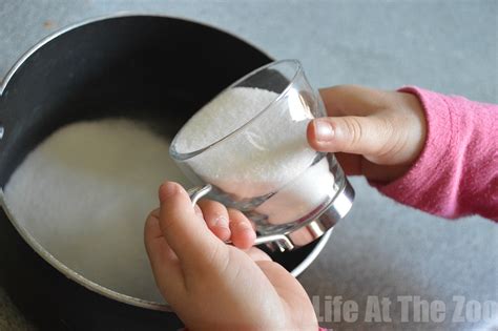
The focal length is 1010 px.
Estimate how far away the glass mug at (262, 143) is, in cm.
47.8
